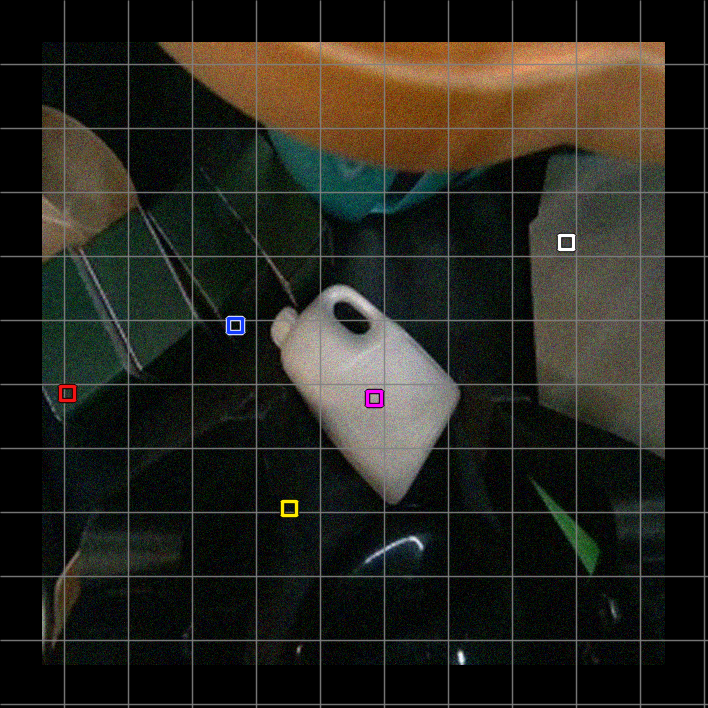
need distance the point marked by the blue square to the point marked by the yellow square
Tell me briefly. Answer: I'd say 5.5 centimeters.
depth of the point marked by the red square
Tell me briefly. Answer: It's roughly 10.9 centimeters from the lens.
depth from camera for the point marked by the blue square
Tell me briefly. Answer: Around 13.5 centimeters.
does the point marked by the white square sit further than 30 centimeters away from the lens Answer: No
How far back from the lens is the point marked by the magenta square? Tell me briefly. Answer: About 13.4 centimeters.
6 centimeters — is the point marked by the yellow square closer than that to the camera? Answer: No
